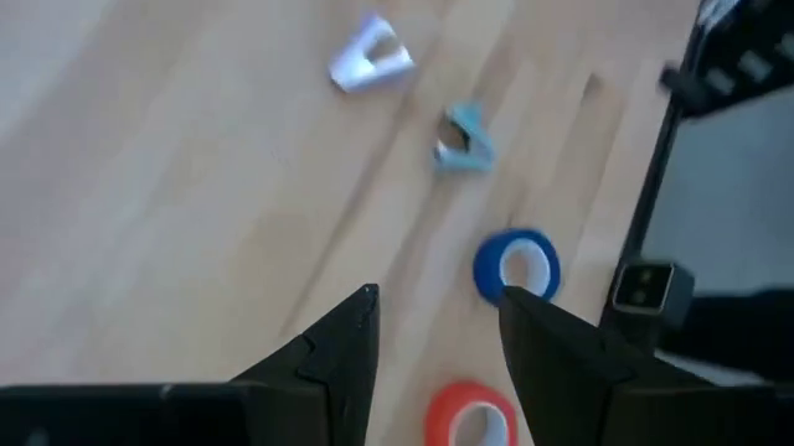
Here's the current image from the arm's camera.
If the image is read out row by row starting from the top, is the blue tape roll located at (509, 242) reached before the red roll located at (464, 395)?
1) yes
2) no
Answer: 1
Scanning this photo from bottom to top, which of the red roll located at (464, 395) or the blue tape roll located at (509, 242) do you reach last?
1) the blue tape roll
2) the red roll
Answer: 1
